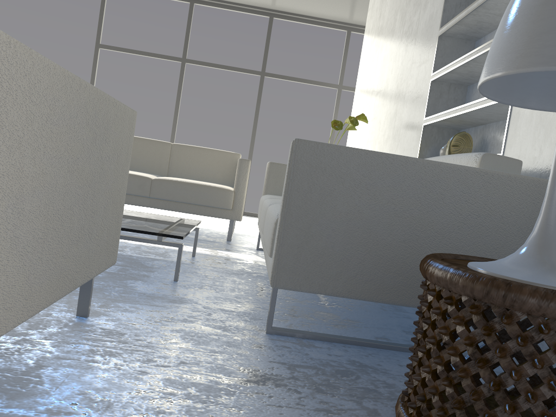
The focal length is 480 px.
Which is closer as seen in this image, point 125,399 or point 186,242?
point 125,399

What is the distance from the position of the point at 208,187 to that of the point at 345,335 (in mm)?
2006

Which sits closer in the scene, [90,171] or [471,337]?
[471,337]

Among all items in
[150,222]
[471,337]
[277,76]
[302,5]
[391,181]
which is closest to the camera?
[471,337]

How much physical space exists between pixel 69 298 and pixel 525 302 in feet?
4.22

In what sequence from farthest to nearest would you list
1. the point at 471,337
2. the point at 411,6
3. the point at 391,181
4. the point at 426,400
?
1. the point at 411,6
2. the point at 391,181
3. the point at 426,400
4. the point at 471,337

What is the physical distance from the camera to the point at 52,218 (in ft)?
2.81

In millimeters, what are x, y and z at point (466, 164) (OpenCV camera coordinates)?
(618, -145, 1582)

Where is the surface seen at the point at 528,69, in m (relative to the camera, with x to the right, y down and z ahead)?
(0.43, -0.24, 0.84)

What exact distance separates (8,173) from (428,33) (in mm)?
2748

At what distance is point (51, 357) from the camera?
106 centimetres

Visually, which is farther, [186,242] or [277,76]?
[277,76]

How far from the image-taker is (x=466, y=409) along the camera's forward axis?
84 cm

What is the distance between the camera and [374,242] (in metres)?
1.41

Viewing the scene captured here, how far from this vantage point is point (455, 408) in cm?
84

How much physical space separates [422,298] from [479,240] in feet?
1.66

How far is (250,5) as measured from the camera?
18.8 ft

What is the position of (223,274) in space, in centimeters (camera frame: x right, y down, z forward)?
(-25, 31, 224)

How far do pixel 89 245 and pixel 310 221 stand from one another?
60cm

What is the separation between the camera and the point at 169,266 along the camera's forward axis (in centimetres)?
221

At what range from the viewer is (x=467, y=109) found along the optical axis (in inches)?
86.1

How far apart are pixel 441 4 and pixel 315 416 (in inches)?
99.8

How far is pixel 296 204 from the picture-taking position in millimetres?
1387
